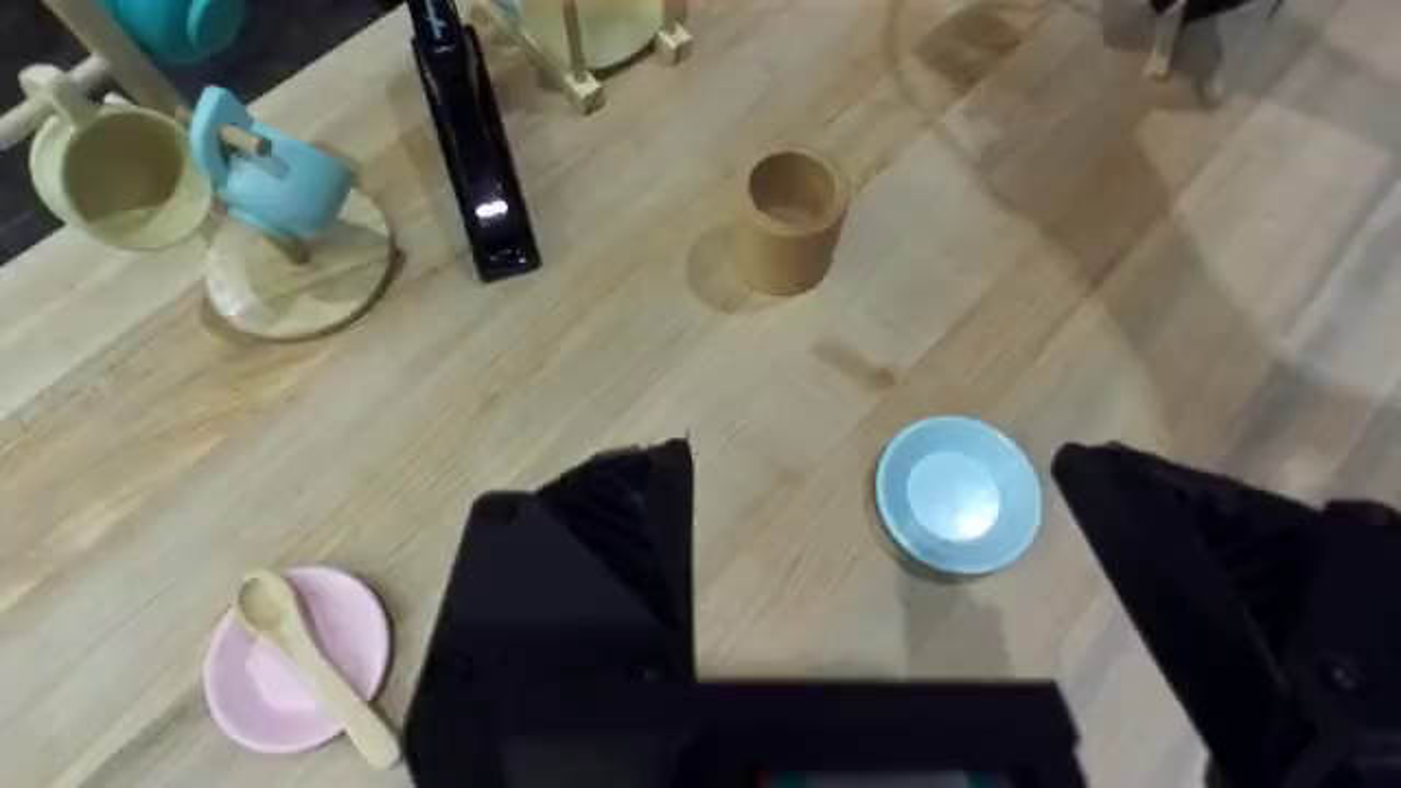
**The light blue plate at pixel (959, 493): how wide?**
8.1 cm.

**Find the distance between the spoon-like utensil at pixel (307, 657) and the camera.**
34.4 cm.

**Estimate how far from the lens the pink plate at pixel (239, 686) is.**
34.9 cm.

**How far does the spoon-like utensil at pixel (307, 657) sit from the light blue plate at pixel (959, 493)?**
30.8 cm.

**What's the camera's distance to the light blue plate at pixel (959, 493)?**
39.2 cm.

